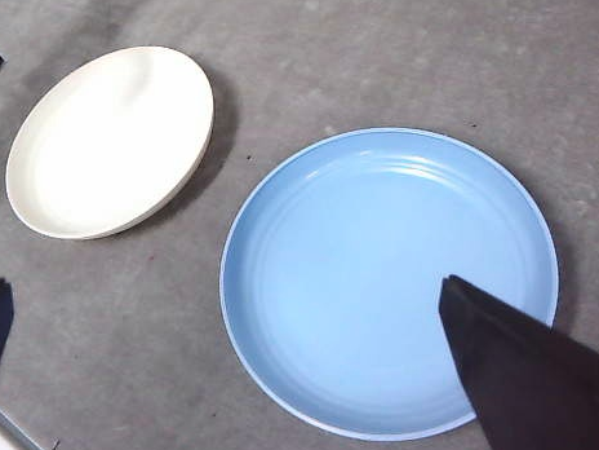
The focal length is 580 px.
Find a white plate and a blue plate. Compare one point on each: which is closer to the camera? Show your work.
White plate: at (109, 141), depth: about 52.6 cm
Blue plate: at (384, 274), depth: about 36.9 cm
Comparison: 36.9 < 52.6
Closer to the camera: blue plate
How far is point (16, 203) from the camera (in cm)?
48.8
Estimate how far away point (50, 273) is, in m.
0.47
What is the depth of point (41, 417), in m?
0.41
